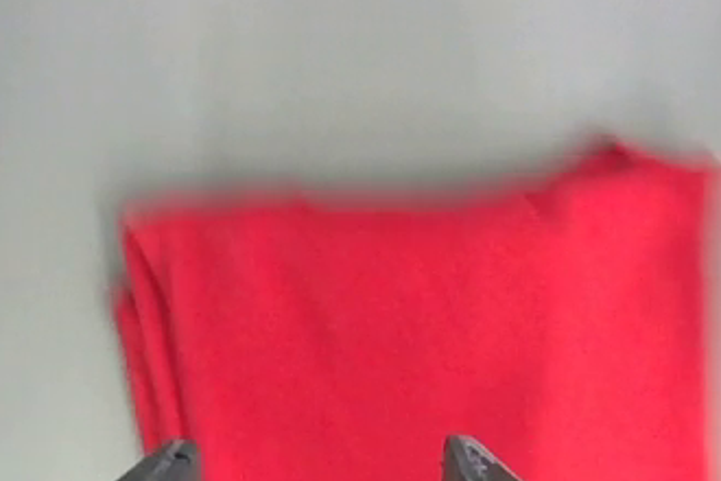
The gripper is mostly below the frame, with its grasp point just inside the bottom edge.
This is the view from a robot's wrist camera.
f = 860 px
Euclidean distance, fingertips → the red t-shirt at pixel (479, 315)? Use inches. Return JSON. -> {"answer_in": 7.1}
